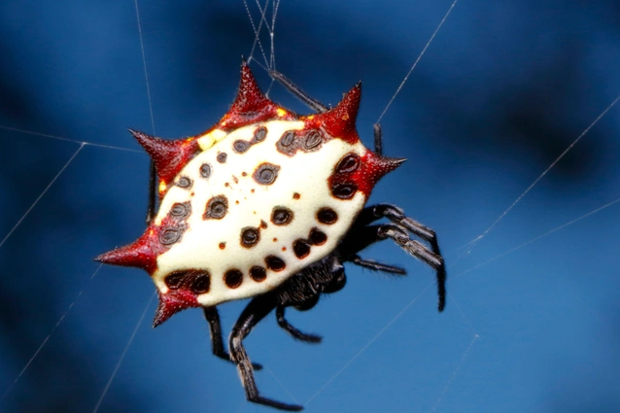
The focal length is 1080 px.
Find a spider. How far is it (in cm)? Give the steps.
Location: (265, 215)
Endpoints: (102, 261), (405, 159)
Size in the image = sqrt((405 - 102)^2 + (261 - 159)^2) = 320 px
True size ≈ 1.2 cm
Distance from the camera = focal length * true size / size in the image = 1080 * 1.2 / 320 = 4.0 cm
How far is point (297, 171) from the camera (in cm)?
4.0
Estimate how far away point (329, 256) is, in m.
0.042
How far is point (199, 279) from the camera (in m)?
0.041
